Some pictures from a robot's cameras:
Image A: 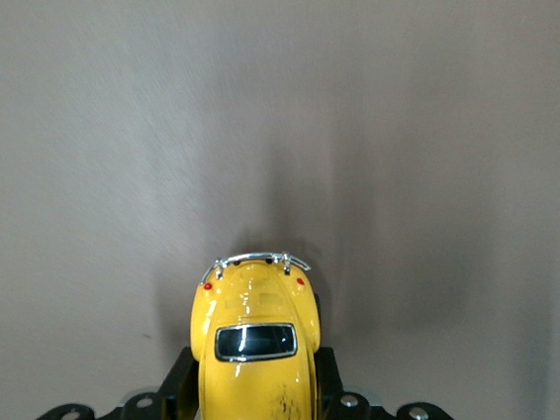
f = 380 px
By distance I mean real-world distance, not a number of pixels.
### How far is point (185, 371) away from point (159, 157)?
8.8 cm

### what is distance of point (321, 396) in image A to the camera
12.3 cm

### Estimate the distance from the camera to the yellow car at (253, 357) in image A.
12.4 cm

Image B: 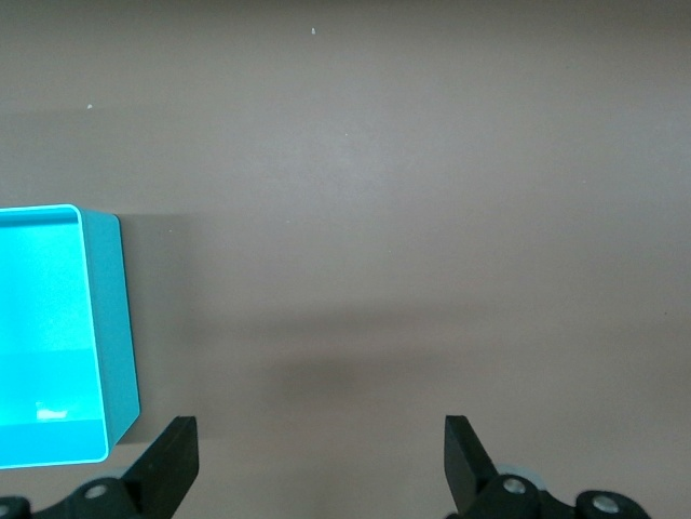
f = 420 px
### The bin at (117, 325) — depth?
56.4 cm

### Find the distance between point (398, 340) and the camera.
61.3 cm

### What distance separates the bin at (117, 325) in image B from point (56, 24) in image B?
41.4 cm

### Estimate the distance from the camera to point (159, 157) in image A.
16.6 cm

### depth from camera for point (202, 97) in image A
16.4 cm

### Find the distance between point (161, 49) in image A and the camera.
16.1 cm

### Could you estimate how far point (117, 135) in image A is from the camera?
16.4 cm

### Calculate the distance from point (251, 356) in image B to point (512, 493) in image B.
55.0 cm

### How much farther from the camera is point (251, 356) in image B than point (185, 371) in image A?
47.5 cm

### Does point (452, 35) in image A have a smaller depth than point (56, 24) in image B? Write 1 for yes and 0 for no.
1

